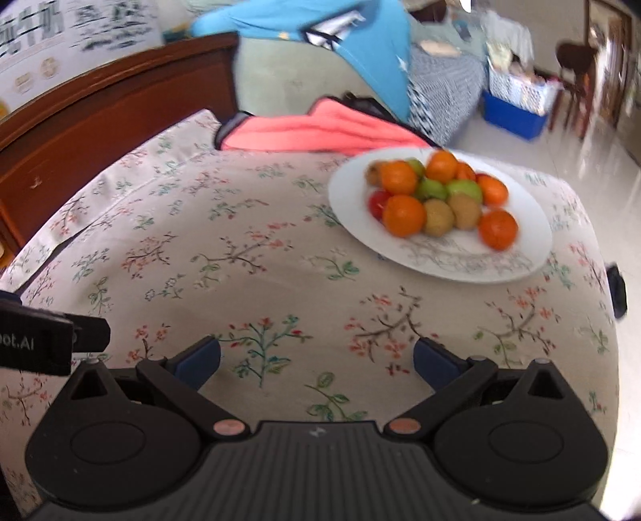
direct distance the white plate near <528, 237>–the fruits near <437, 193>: 3 in.
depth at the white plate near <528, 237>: 8 in.
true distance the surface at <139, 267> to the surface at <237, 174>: 6 in.
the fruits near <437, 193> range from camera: 9 in.
